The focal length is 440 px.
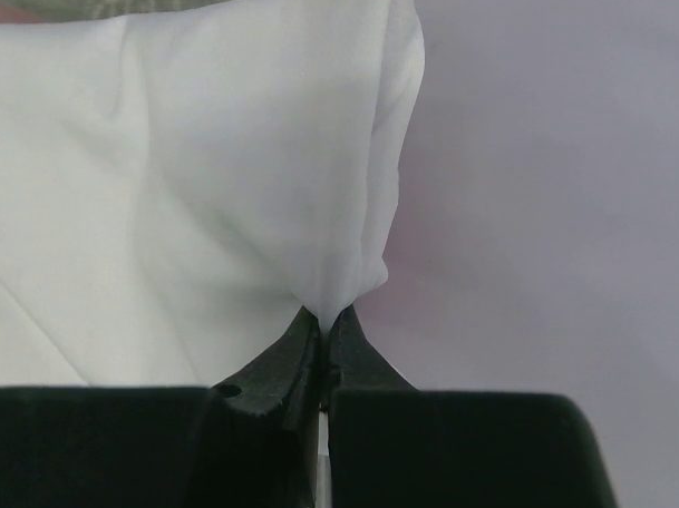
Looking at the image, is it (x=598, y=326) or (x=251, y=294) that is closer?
(x=251, y=294)

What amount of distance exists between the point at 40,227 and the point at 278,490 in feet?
0.68

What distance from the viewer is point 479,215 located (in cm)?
30.1

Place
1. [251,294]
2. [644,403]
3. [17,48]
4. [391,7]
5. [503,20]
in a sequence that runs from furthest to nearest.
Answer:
[503,20]
[644,403]
[17,48]
[251,294]
[391,7]

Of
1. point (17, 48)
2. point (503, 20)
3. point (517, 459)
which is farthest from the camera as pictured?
point (503, 20)

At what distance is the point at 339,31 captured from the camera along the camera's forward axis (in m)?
0.16

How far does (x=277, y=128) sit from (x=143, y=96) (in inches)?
2.63

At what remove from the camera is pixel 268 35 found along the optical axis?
0.17 m

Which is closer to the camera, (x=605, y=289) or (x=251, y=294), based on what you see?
(x=251, y=294)

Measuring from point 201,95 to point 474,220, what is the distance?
0.657ft

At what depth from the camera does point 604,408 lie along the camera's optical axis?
9.64 inches

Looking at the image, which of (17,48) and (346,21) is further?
(17,48)

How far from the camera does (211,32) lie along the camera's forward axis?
0.18 meters

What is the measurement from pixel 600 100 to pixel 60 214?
0.931ft

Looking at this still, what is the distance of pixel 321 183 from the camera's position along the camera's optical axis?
16.3 centimetres

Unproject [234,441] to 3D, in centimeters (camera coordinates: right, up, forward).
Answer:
(-1.0, -1.8, 4.2)

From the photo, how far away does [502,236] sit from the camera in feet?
0.95

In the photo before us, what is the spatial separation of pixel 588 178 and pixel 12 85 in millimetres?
296

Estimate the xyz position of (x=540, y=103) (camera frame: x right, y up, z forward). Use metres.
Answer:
(0.120, 0.091, 0.259)

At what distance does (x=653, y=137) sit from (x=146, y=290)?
0.26m

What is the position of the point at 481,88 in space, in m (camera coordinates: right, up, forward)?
(0.095, 0.111, 0.291)

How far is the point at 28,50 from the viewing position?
202 mm

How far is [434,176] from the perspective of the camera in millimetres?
331
